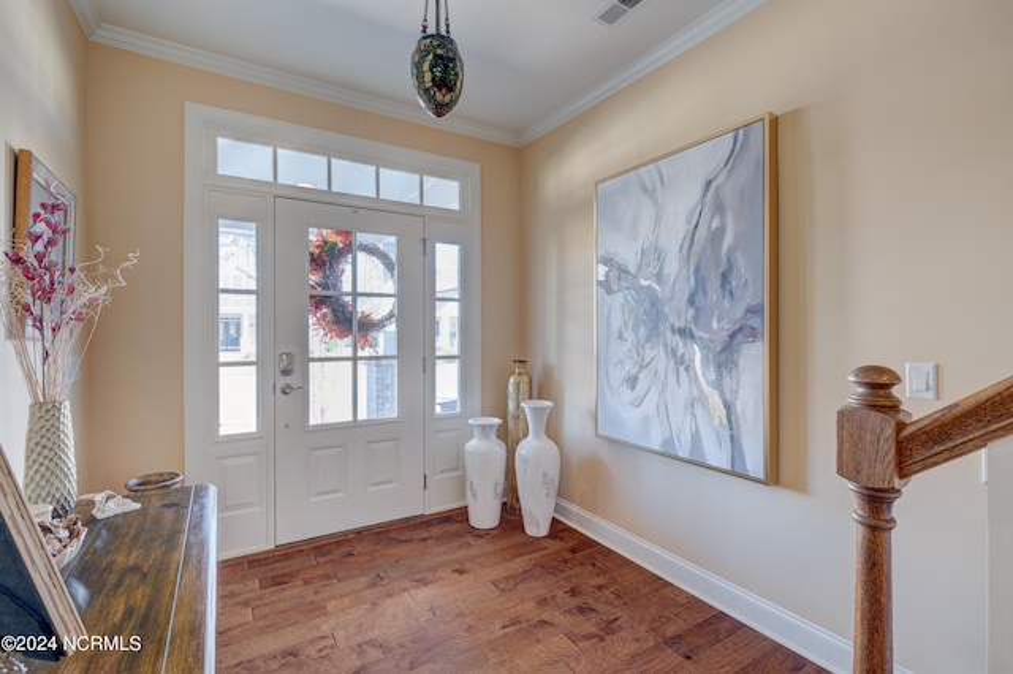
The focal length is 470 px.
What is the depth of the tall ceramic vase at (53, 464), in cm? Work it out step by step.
Endpoints: (57, 400), (57, 515)
Physical size ≈ 32.0 cm
Apparent size = 515 - 400 = 115 px
Depth = focal length × physical size / apparent size = 470 × 32.0 / 115 = 130.8 cm
